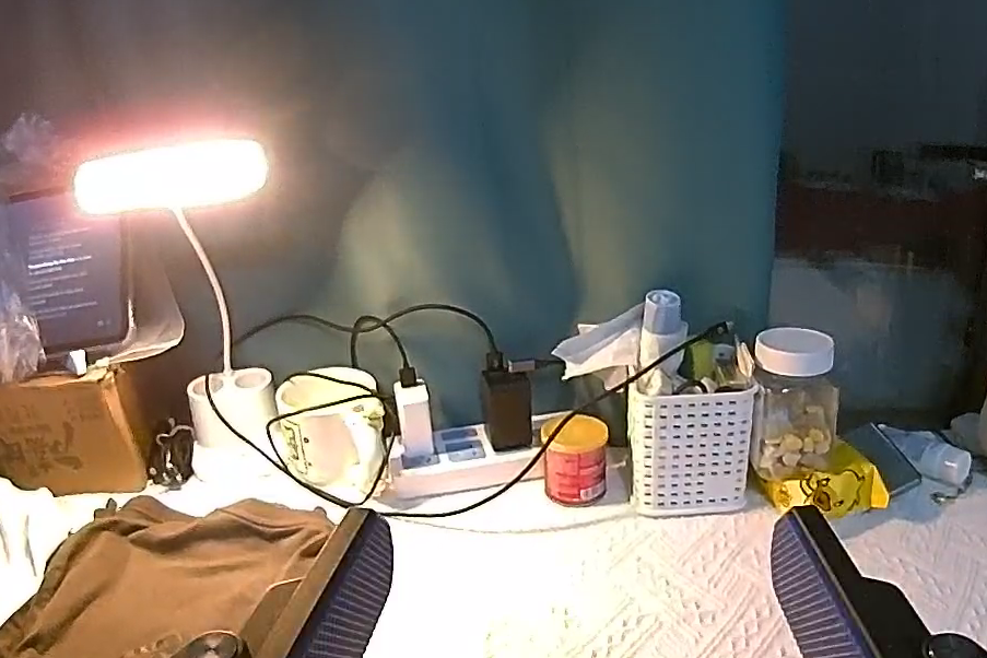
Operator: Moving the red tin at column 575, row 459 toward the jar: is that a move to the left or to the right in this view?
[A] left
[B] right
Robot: [B] right
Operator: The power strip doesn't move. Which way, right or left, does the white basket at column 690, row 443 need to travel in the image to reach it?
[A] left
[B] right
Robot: [A] left
